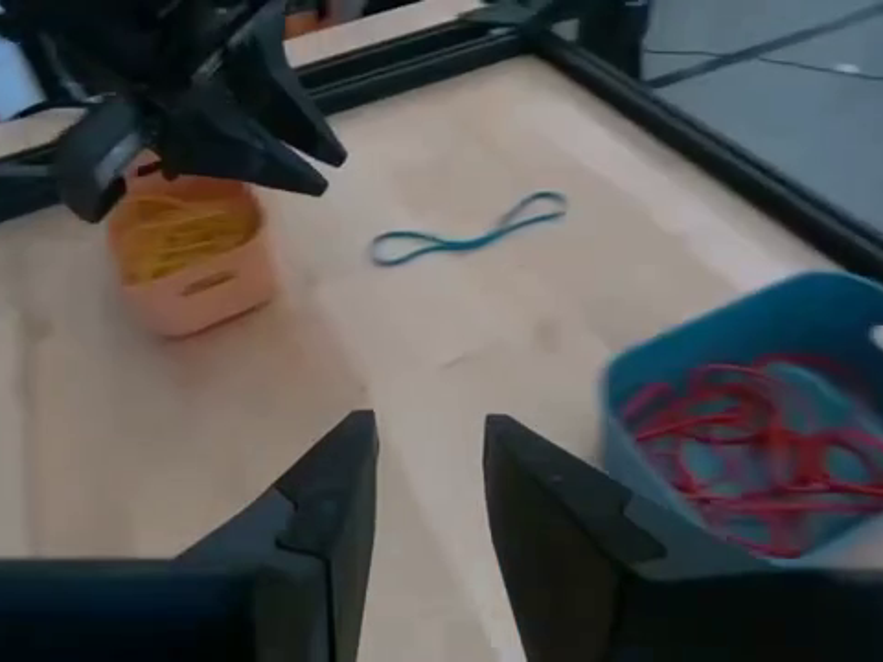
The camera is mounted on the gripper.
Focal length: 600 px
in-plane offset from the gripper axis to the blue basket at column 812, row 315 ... 20.9cm to the right, 3.9cm down
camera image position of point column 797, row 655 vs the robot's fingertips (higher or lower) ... lower
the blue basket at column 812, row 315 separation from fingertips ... 28.3cm
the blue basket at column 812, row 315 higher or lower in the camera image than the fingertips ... higher
